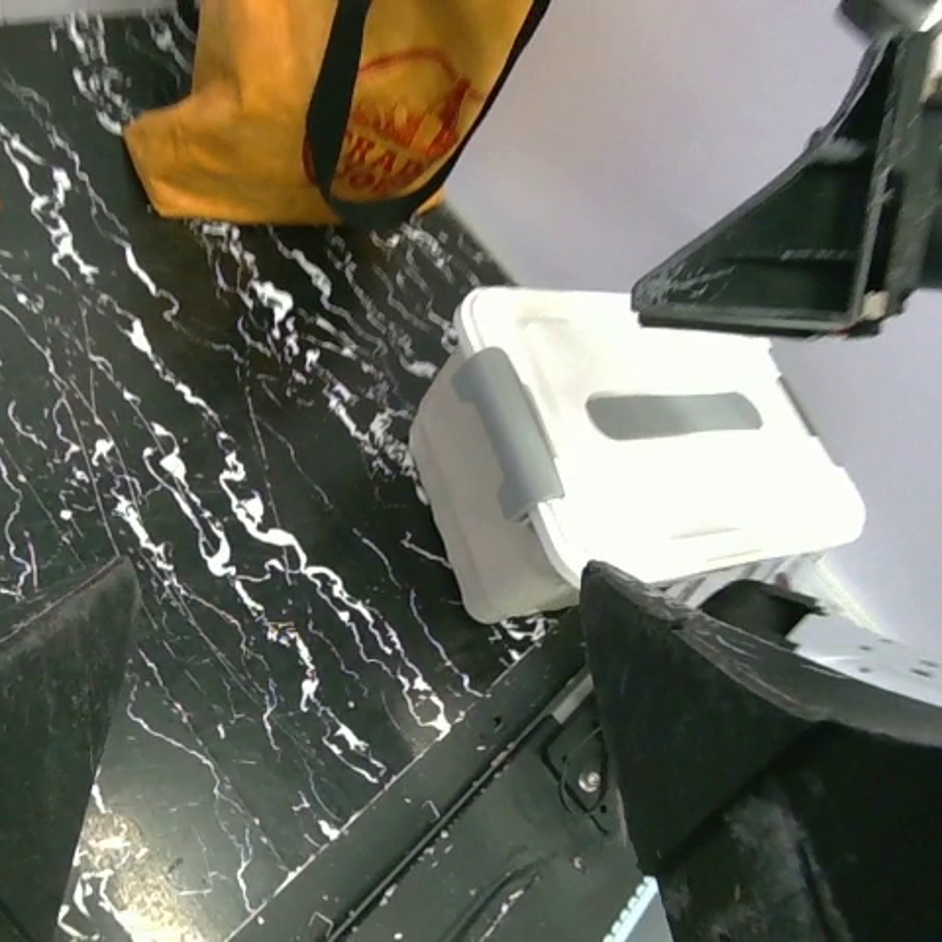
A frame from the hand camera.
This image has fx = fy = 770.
How far is the fingertip position from the grey latch, in centimetres? Round it. Leave out the unit. Answer: 34
Does the white plastic lid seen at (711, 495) lie left or right of the jaws? Answer: right
From the tips of the fingers, how far forward along the approach axis is the white plastic lid, in centimetres? Round it. Leave out the unit. Answer: 23
